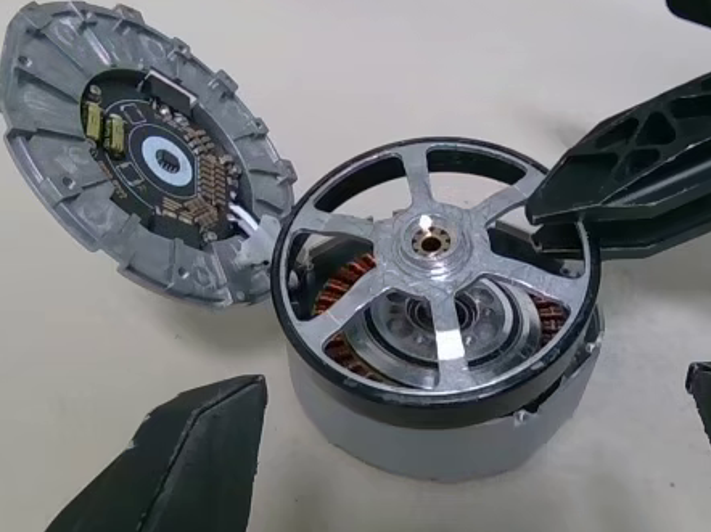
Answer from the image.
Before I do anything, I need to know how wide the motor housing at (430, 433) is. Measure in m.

The motor housing at (430, 433): about 0.071 metres.

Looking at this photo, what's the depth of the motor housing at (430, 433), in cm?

Around 15.4 centimetres.

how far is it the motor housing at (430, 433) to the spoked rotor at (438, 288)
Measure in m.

Approximately 0.036 metres.

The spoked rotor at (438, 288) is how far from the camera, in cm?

Its depth is about 14.5 centimetres.

